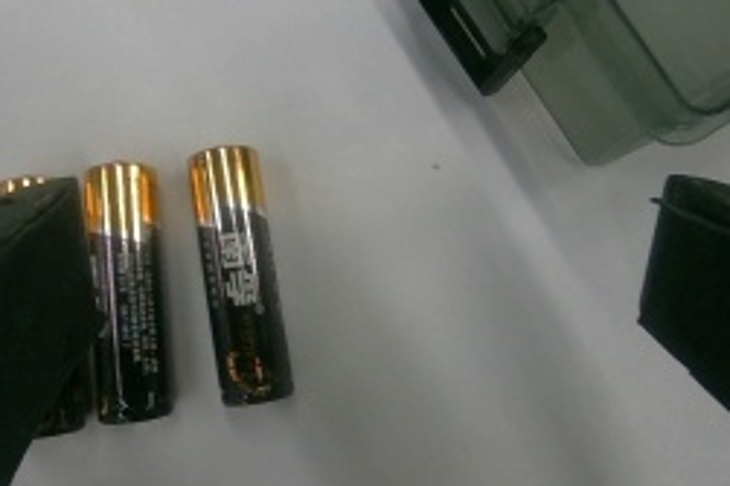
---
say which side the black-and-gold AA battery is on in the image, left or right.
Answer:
Left.
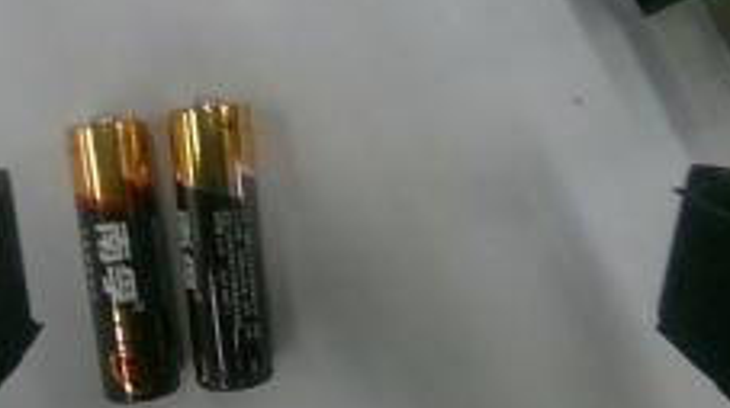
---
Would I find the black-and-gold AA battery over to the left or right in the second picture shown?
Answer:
Left.
